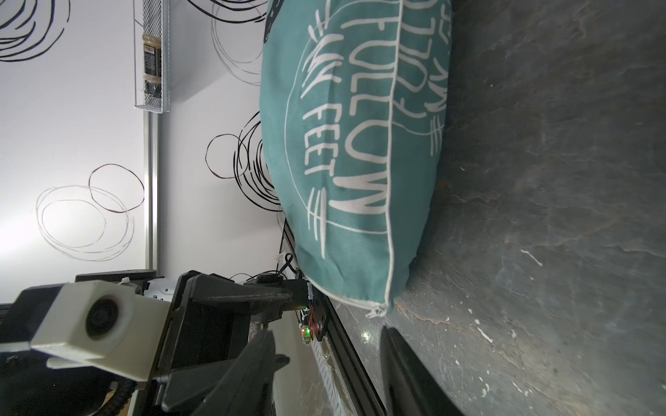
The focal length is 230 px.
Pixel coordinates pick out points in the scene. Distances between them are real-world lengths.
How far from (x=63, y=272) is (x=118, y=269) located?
119mm

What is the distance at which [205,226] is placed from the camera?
2.336 ft

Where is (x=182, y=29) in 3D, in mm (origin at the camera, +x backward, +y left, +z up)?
(-544, 339, 389)

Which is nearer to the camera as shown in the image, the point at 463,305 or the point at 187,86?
the point at 463,305

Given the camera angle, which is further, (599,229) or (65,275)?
(65,275)

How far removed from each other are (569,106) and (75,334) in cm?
32.1

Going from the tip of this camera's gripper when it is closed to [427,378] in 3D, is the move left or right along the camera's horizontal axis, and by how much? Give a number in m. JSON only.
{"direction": "right", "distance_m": 0.029}

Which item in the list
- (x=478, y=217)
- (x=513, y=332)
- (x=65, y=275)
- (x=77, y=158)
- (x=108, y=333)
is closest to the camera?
(x=108, y=333)

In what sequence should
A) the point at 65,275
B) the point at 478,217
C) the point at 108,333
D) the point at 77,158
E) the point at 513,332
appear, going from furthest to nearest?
1. the point at 65,275
2. the point at 77,158
3. the point at 478,217
4. the point at 513,332
5. the point at 108,333

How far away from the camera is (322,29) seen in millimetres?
195

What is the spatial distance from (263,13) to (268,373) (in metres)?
0.728

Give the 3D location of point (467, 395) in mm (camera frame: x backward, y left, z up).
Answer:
(-208, -126, -157)

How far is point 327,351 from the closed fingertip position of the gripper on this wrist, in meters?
0.408

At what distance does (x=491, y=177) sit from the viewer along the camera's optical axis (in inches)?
8.02

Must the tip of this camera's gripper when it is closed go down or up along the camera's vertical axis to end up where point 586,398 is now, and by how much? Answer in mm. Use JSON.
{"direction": "down", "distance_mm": 59}

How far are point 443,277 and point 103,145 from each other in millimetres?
770

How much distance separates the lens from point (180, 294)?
193 millimetres

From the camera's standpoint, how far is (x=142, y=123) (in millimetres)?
575

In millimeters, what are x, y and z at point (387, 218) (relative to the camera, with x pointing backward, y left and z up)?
(-152, -40, -7)

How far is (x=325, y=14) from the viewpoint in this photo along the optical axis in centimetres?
19.7

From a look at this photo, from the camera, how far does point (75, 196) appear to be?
584 millimetres

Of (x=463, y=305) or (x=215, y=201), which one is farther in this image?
(x=215, y=201)

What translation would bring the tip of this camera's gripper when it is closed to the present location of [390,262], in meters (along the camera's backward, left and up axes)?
(-0.050, -0.039, 0.018)

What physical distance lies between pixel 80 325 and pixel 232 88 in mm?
623

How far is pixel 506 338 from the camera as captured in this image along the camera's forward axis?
184 millimetres

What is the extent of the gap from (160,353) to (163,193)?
0.599m

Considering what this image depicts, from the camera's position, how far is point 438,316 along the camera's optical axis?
241 millimetres
